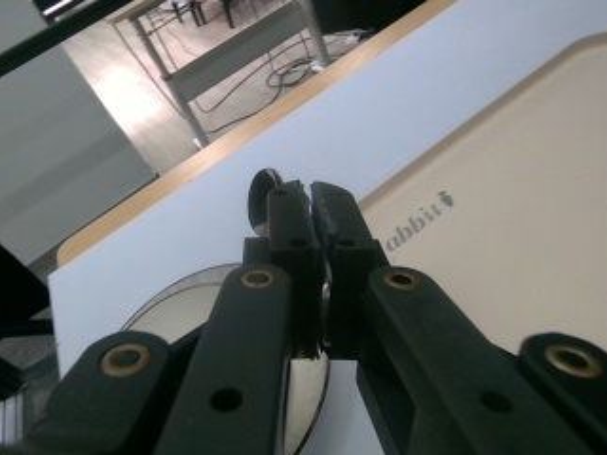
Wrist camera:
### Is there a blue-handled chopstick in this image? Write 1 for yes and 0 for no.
0

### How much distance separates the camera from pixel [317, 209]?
Pixel [317, 209] sits about 11.3 centimetres away.

